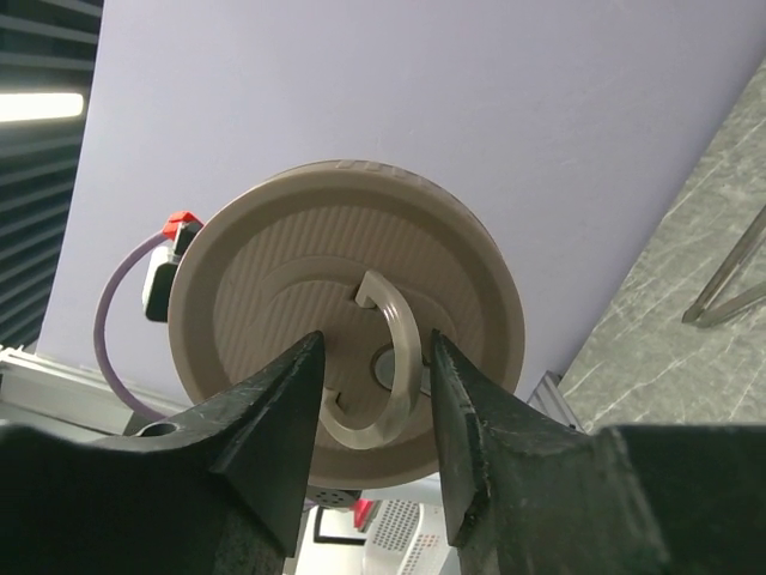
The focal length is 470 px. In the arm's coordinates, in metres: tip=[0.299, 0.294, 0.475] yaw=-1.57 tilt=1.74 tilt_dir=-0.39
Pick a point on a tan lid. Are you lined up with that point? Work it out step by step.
Tan lid: pixel (272, 272)
Where the gripper would land if lowered straight down: (388, 348)
Offset right in the picture ≈ 0.006 m (measured in the arm's xy plane; from this camera angle, the point appears left of the landing spot)
Offset up in the picture ≈ 0.008 m
Picture right, in the arm's axes = (cos(yaw), sin(yaw)) = (cos(-1.57), sin(-1.57)) = (0.001, -1.000)
Picture up, in the arm's axes = (-sin(yaw), cos(yaw)) = (1.000, 0.001)
Move = offset right × picture right + offset up × picture up = 0.006 × (0.001, -1.000) + 0.008 × (1.000, 0.001) = (0.008, -0.006) m
Target = tip + move = (0.299, 0.294) + (0.008, -0.006) = (0.307, 0.288) m
Distance to move = √(0.008² + (-0.006)²) = 0.010 m
Lined up (within 0.02 m)? 0.010 < 0.02, so yes
